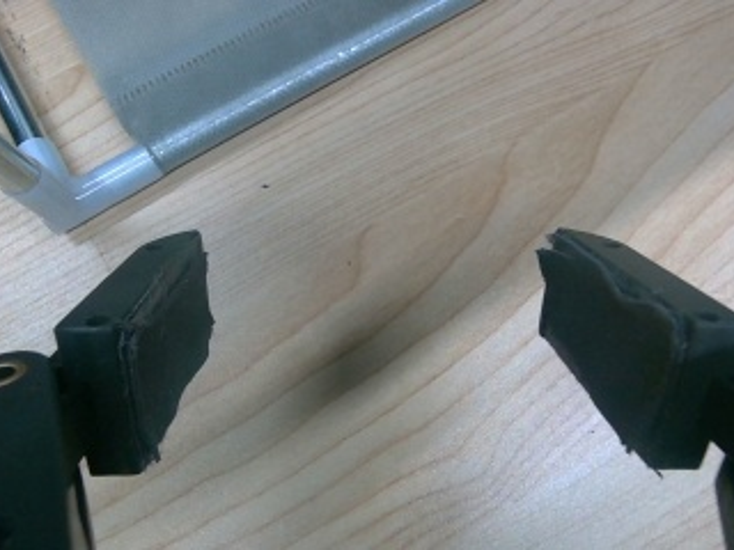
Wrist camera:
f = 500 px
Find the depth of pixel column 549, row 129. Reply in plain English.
From the lens, pixel column 549, row 129 is about 16 cm away.
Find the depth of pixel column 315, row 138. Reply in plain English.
From the lens, pixel column 315, row 138 is about 16 cm away.
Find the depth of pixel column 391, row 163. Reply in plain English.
From the lens, pixel column 391, row 163 is about 15 cm away.
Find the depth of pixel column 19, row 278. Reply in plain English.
From the lens, pixel column 19, row 278 is about 14 cm away.
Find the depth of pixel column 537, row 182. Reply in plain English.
From the lens, pixel column 537, row 182 is about 15 cm away.
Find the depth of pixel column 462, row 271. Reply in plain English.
From the lens, pixel column 462, row 271 is about 15 cm away.
